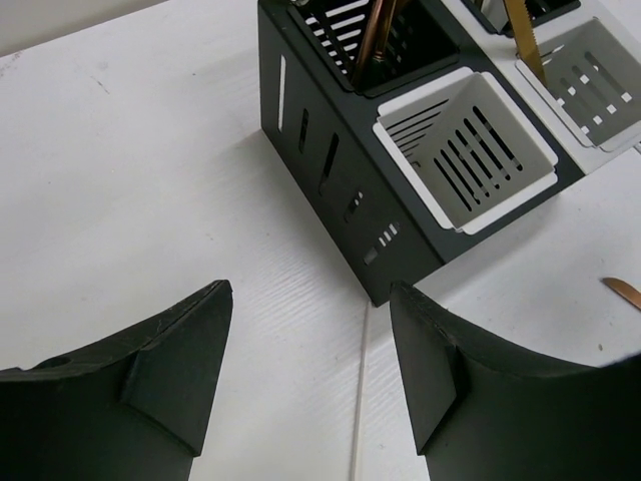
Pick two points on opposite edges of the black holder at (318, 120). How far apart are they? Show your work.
Actual span ≈ 16.2 cm
Edges: (291, 171), (481, 50)
Span in the image = √((481 − 291)² + (171 − 50)²) = 225 px
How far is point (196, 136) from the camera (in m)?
0.339
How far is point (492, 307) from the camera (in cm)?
32.6
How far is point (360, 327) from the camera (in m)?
0.306
